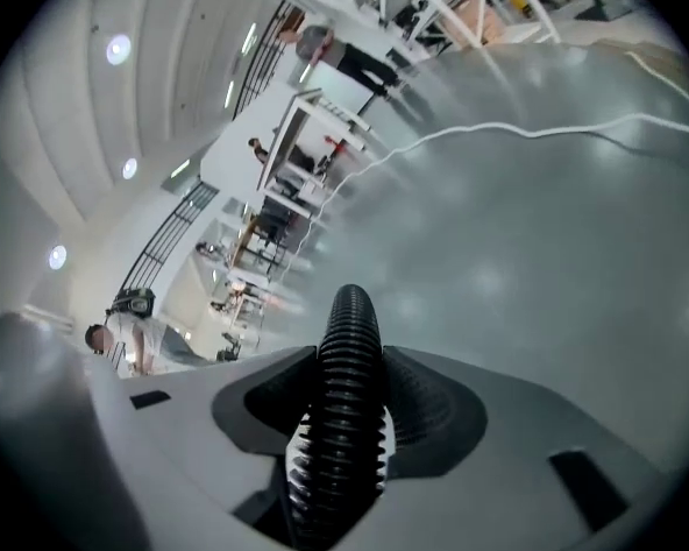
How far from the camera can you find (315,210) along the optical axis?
203.3 centimetres

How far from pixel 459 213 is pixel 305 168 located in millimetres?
4547

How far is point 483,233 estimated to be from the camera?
0.242 meters

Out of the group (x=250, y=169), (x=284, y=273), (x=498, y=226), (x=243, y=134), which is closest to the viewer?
(x=498, y=226)

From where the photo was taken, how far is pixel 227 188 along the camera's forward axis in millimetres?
4931

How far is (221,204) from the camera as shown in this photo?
16.602 feet

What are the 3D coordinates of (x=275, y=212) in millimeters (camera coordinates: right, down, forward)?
(-2016, -1800, 4757)

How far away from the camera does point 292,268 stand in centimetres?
166.2

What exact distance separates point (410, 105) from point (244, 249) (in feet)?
10.017

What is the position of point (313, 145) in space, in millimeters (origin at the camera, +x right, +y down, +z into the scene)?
(-763, -3083, 3564)

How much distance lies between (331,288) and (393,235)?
1.112 feet

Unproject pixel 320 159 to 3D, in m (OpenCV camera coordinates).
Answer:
(-0.611, -2.852, 3.823)

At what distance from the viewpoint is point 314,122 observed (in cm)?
314.2

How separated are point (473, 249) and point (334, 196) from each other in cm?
138.4

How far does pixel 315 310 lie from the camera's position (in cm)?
74.3

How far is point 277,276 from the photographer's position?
8.287ft

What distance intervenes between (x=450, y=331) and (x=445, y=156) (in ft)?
1.511

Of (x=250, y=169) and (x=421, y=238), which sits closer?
(x=421, y=238)

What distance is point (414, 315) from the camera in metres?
0.311

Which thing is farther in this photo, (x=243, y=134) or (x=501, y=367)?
(x=243, y=134)

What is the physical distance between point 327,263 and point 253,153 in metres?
4.967

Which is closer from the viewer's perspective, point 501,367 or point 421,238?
point 501,367

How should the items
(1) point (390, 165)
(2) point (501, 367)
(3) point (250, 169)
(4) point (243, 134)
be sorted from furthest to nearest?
(3) point (250, 169) → (4) point (243, 134) → (1) point (390, 165) → (2) point (501, 367)
